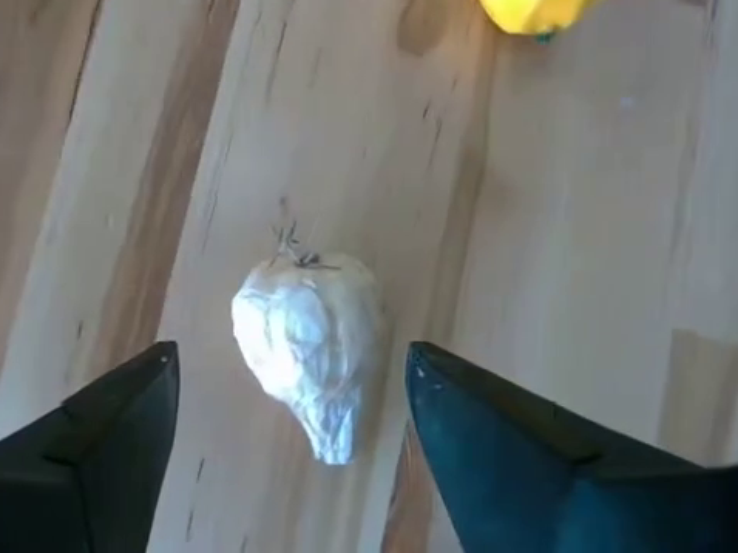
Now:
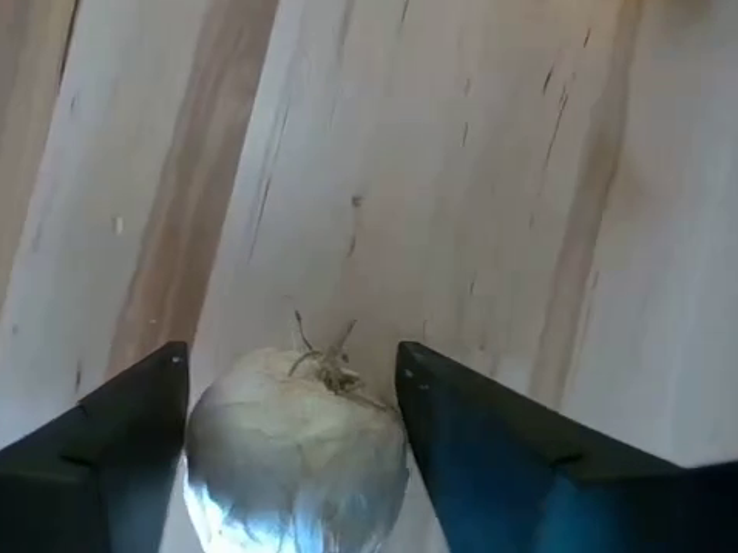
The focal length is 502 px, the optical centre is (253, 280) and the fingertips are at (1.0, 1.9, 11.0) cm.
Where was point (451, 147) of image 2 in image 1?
[354, 162]
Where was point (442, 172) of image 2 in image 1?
[348, 179]
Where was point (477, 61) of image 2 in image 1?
[373, 100]
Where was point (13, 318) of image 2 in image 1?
[30, 295]
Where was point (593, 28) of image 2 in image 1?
[459, 78]
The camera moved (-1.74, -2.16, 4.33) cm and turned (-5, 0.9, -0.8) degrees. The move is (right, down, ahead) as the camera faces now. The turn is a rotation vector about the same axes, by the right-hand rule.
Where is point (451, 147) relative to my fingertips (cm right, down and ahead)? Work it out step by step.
Same point in image 1: (354, 162)
Lens distortion: small
Corrected for the turn = (354, 162) rotated by (5, -0.9, 0.8) degrees = (350, 117)
Disparity in x = 350 - 451 = -101 px
Pixels from centre = 350 - 253 = 97 px
Depth = (focal length * move right - pixels from centre * move ahead) / disparity = (502 * (-1.74) - 97 * 4.33) / (-101) = (-873.48 - 420.01) / (-101) = -1293.49 / (-101) = 12.8 cm
Right of the camera = (x - centre x) * depth / focal length = (451 - 253) * 12.8 / 502 = 5.0 cm
Down from the camera = (y - centre y) * depth / focal length = (147 - 280) * 12.8 / 502 = -3.4 cm
Offset = (right, down, depth) - fingertips = (5.0, -3.4, 12.8) - (1.0, 1.9, 11.0) = (4.0, -5.3, 1.8) cm
If I closed now, would that point be between the fingertips? no
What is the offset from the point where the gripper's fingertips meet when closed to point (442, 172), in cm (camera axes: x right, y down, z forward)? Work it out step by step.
Same point in image 1: (348, 179)
Lens distortion: small
Corrected for the turn = (348, 179) rotated by (5, -0.9, 0.8) degrees = (344, 134)
Disparity in x = 344 - 442 = -98 px
Pixels from centre = 344 - 253 = 91 px
Depth = (focal length * move right - pixels from centre * move ahead) / disparity = (502 * (-1.74) - 91 * 4.33) / (-98) = (-873.48 - 394.03) / (-98) = -1267.51 / (-98) = 12.9 cm
Right of the camera = (x - centre x) * depth / focal length = (442 - 253) * 12.9 / 502 = 4.9 cm
Down from the camera = (y - centre y) * depth / focal length = (172 - 280) * 12.9 / 502 = -2.8 cm
Offset = (right, down, depth) - fingertips = (4.9, -2.8, 12.9) - (1.0, 1.9, 11.0) = (3.9, -4.7, 1.9) cm
If I closed now, would that point be between the fingertips? no
